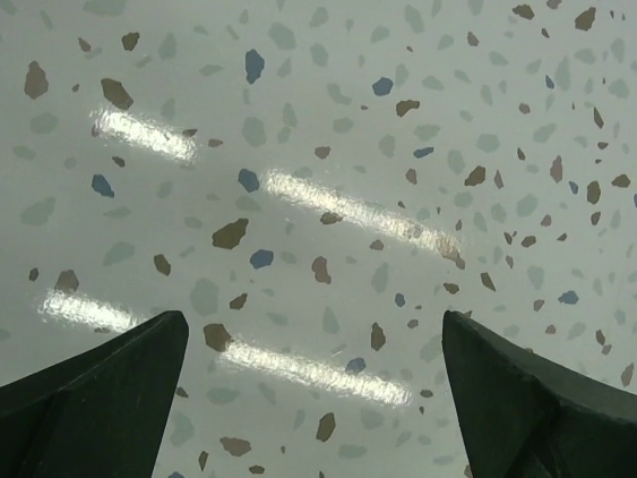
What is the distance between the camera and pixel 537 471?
79 millimetres

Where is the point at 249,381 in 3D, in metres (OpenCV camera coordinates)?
(-0.045, 0.093, 0.289)

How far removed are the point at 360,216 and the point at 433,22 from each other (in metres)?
0.15

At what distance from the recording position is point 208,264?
28.3 centimetres

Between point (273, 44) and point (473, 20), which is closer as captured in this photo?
point (273, 44)

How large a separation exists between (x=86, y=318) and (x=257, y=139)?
0.15 m

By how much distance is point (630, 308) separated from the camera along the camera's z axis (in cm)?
36.1

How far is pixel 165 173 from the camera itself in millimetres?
276

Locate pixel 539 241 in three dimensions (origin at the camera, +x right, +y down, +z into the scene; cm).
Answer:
(17.3, 0.2, 33.8)

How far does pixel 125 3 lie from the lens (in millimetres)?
270

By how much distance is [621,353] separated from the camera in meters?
0.36

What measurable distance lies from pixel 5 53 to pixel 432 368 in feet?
1.10

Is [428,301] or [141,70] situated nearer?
[141,70]

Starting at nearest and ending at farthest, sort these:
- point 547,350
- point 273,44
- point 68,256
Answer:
point 68,256
point 273,44
point 547,350

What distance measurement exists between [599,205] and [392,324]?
0.20 m

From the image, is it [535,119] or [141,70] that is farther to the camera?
[535,119]

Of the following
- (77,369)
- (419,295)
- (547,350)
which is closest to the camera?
(77,369)

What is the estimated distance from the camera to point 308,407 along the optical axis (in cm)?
29.8

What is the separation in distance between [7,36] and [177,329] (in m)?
0.22

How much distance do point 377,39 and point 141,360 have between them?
0.884ft

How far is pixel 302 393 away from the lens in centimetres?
29.7

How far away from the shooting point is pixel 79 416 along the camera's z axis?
0.09 m

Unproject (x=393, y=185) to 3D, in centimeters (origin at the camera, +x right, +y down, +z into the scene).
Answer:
(5.3, -3.8, 31.0)
